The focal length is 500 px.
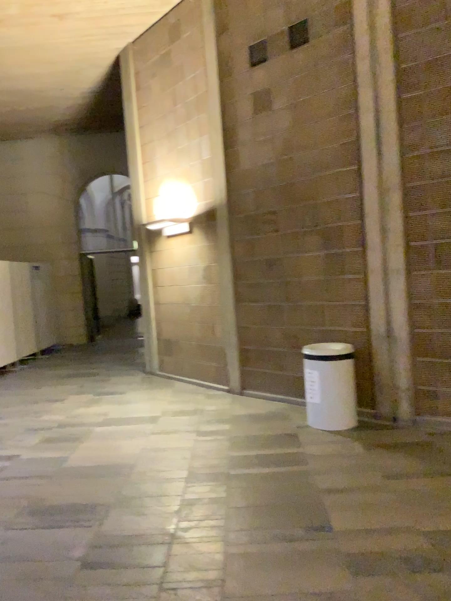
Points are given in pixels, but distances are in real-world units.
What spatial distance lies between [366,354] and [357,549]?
94.2 inches

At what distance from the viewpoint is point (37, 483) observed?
363 centimetres

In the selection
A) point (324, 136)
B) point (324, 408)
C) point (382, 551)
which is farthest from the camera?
point (324, 136)

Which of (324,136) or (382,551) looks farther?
(324,136)

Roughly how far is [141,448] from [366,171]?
3.15m

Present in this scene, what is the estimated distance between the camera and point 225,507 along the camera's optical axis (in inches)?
122

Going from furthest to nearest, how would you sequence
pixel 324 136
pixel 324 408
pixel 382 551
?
pixel 324 136, pixel 324 408, pixel 382 551

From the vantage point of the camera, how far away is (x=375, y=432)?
428cm

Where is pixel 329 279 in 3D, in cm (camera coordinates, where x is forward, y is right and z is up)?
(491, 102, 14)

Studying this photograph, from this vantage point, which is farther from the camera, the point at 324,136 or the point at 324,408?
the point at 324,136

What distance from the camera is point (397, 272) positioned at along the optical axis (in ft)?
14.5

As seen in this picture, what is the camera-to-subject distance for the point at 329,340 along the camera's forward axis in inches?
194

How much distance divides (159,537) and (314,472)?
125 centimetres

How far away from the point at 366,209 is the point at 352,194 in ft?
0.71

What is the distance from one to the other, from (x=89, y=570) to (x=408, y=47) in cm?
448

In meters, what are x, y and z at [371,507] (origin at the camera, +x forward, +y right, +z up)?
(2.97, 0.87, -1.26)

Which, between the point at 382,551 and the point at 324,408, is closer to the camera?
the point at 382,551

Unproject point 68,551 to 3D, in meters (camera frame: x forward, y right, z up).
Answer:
(2.71, -0.85, -1.40)

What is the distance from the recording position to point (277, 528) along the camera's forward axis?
2809mm

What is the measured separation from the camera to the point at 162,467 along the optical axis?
3.81 meters

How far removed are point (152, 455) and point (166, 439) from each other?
38 centimetres

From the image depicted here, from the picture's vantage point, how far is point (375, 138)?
4.46 m

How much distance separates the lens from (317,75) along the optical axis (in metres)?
4.87
